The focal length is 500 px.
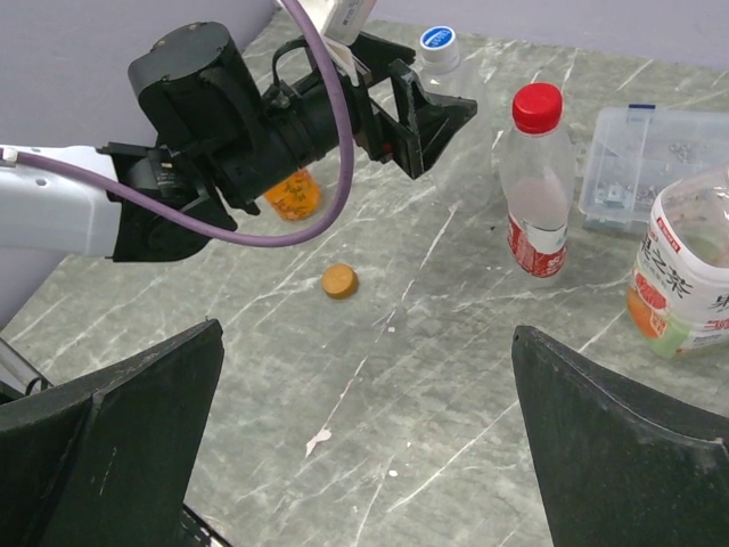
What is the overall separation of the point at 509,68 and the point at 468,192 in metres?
0.207

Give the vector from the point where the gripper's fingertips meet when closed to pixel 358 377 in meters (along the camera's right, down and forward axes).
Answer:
(-0.006, 0.089, 0.362)

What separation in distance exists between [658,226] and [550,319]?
17.3cm

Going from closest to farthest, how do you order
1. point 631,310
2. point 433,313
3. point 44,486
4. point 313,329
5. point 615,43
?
1. point 44,486
2. point 631,310
3. point 433,313
4. point 313,329
5. point 615,43

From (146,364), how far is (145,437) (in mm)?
15

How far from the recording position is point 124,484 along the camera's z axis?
9.7 cm

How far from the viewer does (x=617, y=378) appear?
0.321 ft

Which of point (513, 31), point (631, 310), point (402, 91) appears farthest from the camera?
point (513, 31)

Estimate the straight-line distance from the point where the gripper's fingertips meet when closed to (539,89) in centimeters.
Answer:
25.1

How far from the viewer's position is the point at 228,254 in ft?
2.125

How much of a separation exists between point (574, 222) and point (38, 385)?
2.217ft

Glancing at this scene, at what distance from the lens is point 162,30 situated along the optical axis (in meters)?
0.766

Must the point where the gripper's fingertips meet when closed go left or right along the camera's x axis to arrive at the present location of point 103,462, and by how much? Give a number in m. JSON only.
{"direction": "left", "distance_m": 0.047}

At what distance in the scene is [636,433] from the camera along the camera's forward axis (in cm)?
7.3

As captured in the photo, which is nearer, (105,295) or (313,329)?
(313,329)

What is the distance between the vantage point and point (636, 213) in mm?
470

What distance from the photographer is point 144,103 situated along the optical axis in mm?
297

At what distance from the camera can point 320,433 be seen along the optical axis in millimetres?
495

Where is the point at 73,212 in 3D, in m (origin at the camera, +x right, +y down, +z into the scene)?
(-0.181, -0.038, 0.313)

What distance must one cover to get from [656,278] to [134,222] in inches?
14.86

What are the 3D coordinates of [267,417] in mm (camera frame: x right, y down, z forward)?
(-101, 151, 521)

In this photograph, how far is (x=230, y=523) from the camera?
1.574ft

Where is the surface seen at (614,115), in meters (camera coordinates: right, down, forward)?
(0.269, -0.170, 0.518)

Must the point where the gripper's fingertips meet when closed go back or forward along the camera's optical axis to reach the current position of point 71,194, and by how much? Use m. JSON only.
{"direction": "forward", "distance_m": 0.158}

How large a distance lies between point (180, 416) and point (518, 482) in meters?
0.376

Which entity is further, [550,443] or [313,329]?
[313,329]

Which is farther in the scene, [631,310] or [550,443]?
[631,310]
